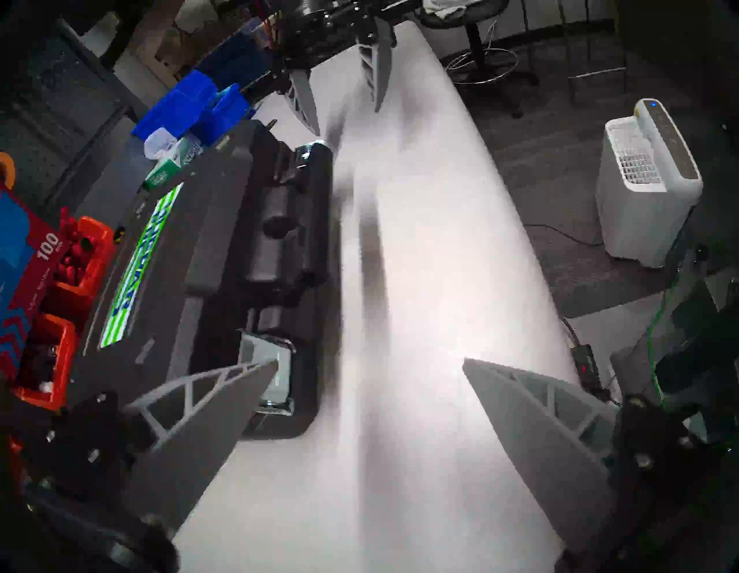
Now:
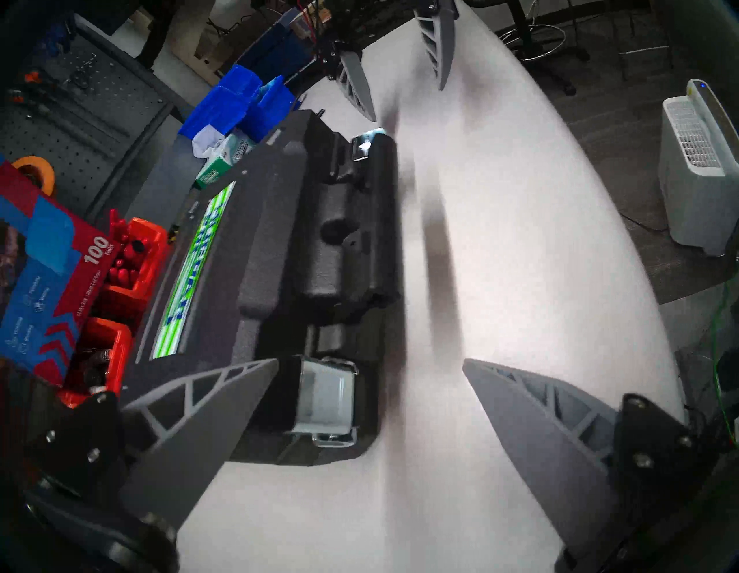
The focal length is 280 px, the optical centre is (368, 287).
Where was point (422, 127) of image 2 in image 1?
[363, 143]
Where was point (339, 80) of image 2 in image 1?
[287, 95]
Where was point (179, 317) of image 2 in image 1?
[126, 307]
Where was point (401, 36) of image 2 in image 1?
[350, 57]
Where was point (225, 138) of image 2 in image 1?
[177, 141]
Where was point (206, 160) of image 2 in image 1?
[156, 161]
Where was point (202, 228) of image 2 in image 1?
[150, 225]
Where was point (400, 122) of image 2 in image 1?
[344, 136]
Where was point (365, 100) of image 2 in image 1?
[311, 115]
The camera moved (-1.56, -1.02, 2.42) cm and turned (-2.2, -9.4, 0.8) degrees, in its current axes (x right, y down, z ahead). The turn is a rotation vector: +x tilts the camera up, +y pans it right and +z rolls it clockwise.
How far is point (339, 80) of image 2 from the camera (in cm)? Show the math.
In image 1: (287, 95)
Lens distortion: too large to triangulate
Estimated depth ≈ 27.0 cm
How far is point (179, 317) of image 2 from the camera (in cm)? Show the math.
In image 1: (126, 307)
Lens distortion: too large to triangulate
Estimated depth ≈ 18.4 cm
